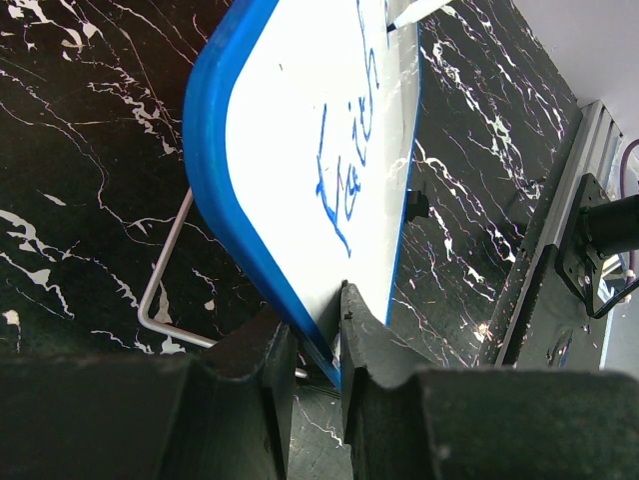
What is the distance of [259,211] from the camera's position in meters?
0.080

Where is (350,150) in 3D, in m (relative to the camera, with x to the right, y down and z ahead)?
(0.011, -0.035, 0.147)

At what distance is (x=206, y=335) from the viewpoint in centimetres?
21.8

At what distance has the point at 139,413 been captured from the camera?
1.19 inches

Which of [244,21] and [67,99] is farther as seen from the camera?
[67,99]

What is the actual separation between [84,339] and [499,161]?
0.426 m

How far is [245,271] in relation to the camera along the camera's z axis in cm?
8.3

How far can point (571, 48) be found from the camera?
61.7 cm

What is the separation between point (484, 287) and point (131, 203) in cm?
30.5

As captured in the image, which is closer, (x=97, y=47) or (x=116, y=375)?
(x=116, y=375)

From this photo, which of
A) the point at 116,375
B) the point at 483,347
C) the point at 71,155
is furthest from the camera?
the point at 483,347

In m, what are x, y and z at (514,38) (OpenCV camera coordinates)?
(0.273, -0.289, 0.543)

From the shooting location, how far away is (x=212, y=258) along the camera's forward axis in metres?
0.231

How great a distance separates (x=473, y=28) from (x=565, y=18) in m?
0.231

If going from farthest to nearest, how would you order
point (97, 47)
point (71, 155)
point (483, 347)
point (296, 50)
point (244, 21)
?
point (483, 347) > point (97, 47) > point (71, 155) > point (296, 50) > point (244, 21)

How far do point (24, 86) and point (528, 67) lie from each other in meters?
0.588

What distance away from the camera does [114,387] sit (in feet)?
0.102

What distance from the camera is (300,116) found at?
97mm

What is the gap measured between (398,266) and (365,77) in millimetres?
177

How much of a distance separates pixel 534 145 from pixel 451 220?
8.91 inches

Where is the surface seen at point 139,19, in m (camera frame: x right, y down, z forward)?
(-0.116, -0.143, 0.245)

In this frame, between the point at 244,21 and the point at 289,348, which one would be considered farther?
the point at 289,348

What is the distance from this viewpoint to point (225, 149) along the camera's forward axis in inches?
2.61
